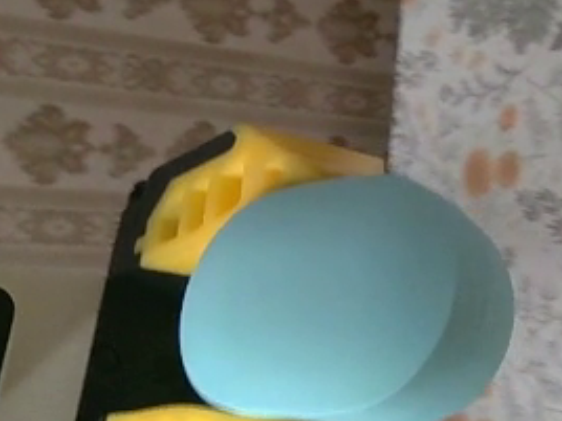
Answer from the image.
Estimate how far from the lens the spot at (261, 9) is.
About 79.2 cm.

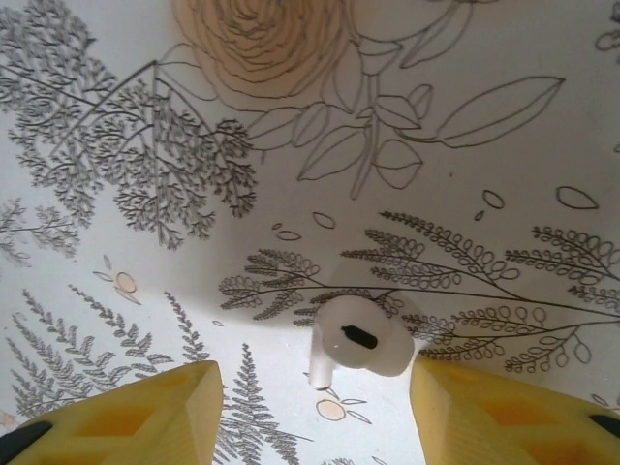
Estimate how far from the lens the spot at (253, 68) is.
About 7.8 cm.

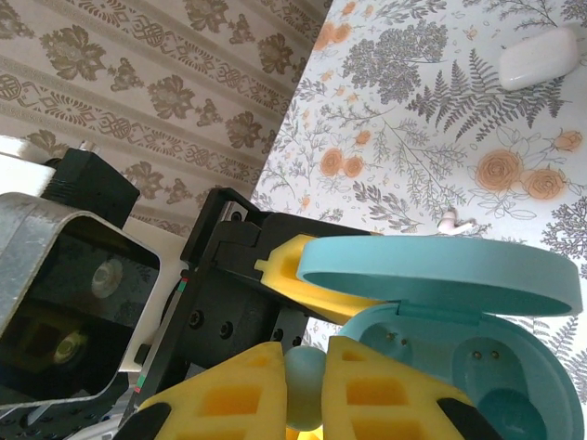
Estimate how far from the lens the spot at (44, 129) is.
About 48.4 cm.

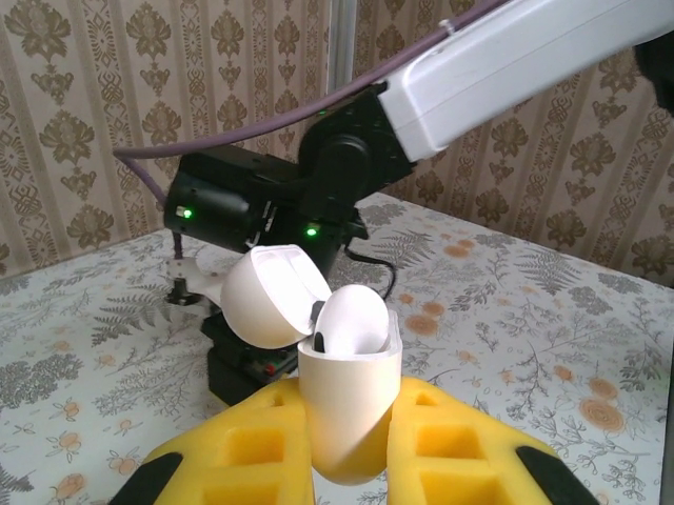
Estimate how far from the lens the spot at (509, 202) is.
About 79.7 cm.

